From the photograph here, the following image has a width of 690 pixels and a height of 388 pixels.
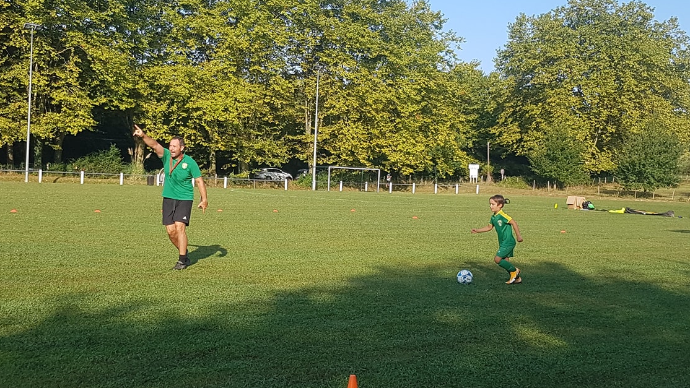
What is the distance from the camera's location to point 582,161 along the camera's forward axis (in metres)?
72.3

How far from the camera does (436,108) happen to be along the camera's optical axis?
6911cm

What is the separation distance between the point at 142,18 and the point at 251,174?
14837 millimetres

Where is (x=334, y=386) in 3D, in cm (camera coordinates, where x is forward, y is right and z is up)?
(652, -8, -150)

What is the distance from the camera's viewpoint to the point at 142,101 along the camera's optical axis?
190 ft

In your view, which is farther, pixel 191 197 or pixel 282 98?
pixel 282 98

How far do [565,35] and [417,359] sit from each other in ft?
236

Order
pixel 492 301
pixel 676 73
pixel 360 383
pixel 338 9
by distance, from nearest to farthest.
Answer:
pixel 360 383
pixel 492 301
pixel 338 9
pixel 676 73

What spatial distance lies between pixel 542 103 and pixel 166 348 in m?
71.1

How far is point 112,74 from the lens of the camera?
54.8 metres

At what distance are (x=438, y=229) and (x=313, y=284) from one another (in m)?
13.2

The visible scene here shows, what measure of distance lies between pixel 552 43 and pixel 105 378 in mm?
73075

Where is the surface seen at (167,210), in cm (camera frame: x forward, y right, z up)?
(1349, -291, -26)

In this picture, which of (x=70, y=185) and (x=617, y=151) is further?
(x=617, y=151)

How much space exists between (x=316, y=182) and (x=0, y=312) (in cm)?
5695

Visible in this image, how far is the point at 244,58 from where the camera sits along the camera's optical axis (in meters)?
61.1

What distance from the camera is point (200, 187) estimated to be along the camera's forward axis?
13.3m

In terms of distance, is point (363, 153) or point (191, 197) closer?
point (191, 197)

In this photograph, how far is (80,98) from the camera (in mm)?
52914

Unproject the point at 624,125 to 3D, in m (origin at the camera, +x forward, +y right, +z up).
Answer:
(73.98, 24.13, 5.94)

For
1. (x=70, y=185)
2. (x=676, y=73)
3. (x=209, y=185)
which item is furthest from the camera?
(x=676, y=73)

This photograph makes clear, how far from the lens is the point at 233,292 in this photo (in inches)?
429

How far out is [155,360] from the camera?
7000mm
